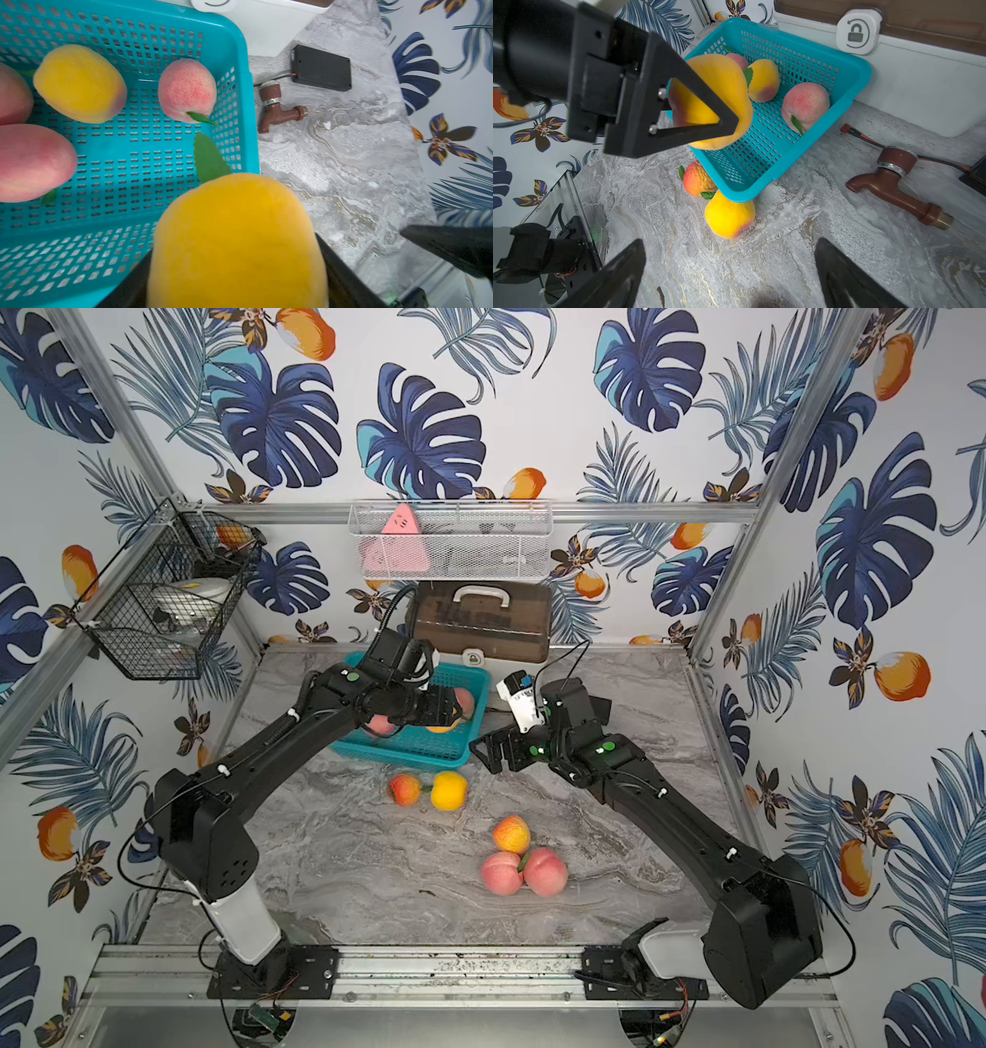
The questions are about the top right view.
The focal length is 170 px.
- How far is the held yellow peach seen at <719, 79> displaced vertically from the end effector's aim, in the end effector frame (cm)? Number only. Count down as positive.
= -7.3
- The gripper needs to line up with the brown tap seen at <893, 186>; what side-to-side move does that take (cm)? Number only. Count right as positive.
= 22.0
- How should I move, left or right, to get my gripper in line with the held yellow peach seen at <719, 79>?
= left
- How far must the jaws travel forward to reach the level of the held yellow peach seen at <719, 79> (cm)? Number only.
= 9.3
